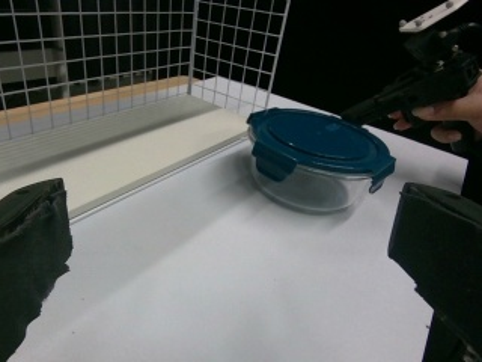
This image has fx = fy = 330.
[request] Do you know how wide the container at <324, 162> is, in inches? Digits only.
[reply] 6
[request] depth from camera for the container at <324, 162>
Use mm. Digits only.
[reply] 305
